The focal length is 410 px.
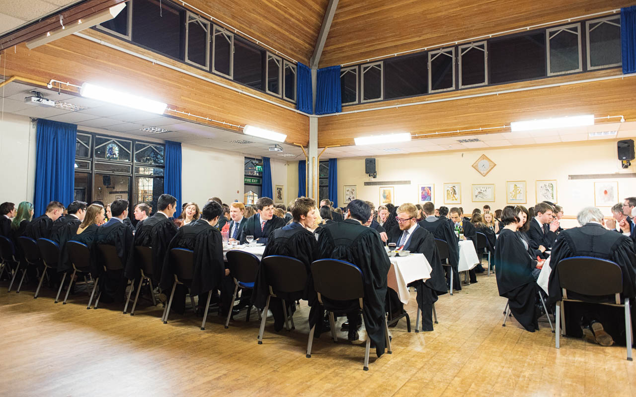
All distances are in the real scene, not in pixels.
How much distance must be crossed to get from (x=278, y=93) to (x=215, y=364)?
28.7 ft

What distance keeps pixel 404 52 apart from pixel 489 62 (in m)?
2.20

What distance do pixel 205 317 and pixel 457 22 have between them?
30.1 ft

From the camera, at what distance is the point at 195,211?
19.5 feet

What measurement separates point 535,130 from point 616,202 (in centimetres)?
320

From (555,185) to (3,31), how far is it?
1204cm

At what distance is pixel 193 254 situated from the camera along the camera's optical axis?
4332mm

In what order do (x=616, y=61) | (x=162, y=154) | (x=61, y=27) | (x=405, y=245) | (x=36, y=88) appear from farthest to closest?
1. (x=162, y=154)
2. (x=616, y=61)
3. (x=36, y=88)
4. (x=405, y=245)
5. (x=61, y=27)

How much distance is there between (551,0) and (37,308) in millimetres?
11224

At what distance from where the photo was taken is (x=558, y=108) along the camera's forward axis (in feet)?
29.3

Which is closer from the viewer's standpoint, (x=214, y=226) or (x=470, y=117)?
(x=214, y=226)

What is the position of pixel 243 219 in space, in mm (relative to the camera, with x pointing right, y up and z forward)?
(-1219, -336, 6617)

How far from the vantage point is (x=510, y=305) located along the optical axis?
4.57 meters

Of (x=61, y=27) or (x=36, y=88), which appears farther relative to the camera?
(x=36, y=88)

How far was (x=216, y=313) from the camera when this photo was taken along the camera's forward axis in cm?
516

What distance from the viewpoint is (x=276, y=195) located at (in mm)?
15109

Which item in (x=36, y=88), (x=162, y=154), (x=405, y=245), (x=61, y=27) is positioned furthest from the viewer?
(x=162, y=154)

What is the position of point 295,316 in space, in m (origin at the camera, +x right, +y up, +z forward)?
(-0.27, -1.46, 5.04)

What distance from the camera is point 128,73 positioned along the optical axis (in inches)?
290

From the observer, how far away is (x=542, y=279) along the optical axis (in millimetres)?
4223

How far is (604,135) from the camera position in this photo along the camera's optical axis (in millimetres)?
9984

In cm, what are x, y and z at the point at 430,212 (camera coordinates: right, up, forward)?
(183, -22, 660)

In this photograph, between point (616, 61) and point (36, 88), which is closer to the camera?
point (36, 88)
